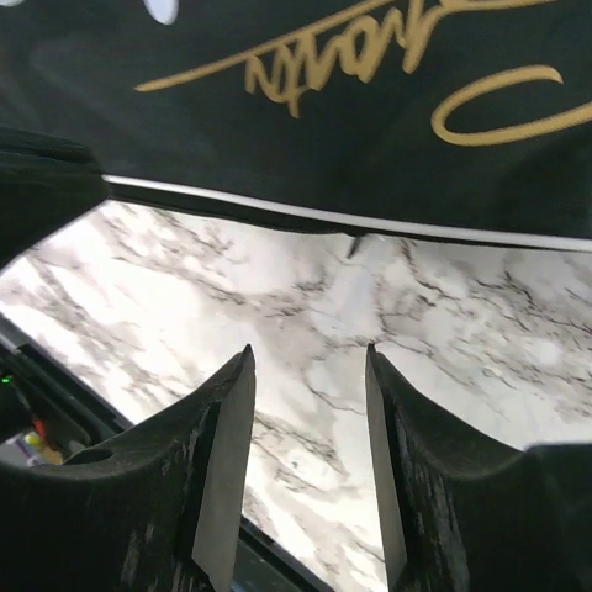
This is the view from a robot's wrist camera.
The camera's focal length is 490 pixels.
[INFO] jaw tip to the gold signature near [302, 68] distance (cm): 9
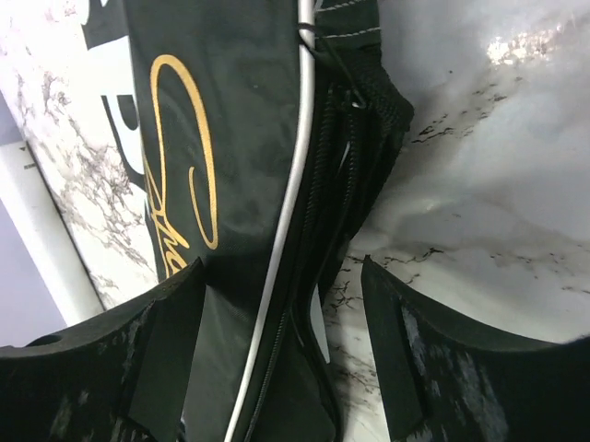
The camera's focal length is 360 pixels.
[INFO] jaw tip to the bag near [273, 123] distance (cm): 6
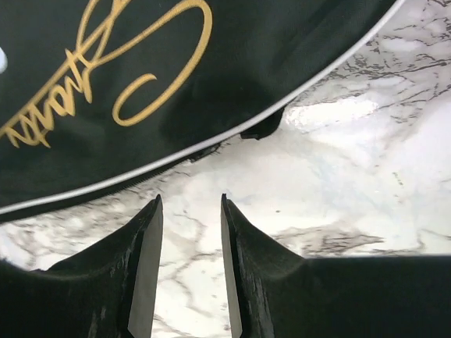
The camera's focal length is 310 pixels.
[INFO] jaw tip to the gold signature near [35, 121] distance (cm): 10
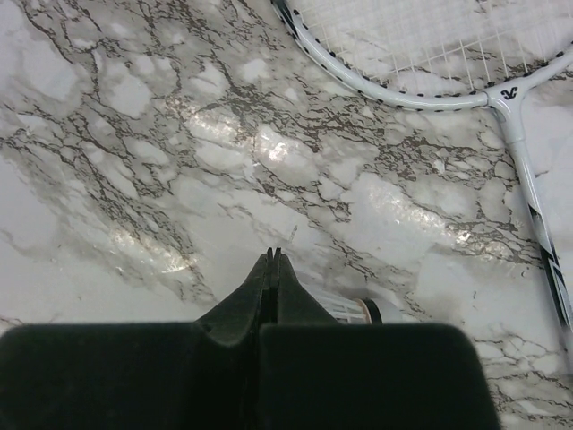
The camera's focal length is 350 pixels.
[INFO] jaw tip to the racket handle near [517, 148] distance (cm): 14
